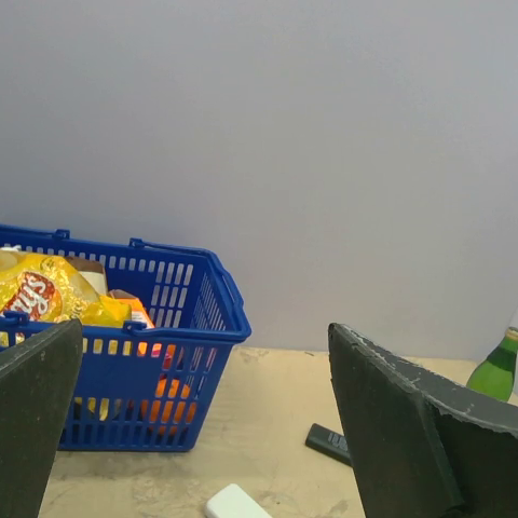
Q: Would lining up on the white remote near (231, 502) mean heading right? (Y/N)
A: Y
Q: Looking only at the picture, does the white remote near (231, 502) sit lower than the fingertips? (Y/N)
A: Y
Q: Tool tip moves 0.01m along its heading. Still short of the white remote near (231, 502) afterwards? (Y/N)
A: Y
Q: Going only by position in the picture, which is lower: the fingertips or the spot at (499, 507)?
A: the spot at (499, 507)
